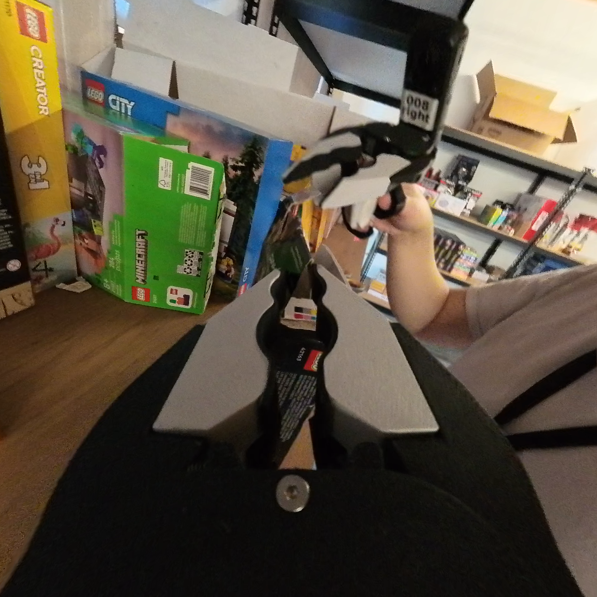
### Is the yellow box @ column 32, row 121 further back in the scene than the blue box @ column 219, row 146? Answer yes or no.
no

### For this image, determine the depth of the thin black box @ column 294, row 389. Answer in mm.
161 mm

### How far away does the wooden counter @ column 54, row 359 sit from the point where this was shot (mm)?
261 mm

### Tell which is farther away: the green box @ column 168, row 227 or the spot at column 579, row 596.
the green box @ column 168, row 227

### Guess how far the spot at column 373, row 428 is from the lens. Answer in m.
0.064 m

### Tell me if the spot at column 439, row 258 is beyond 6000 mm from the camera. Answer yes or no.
no

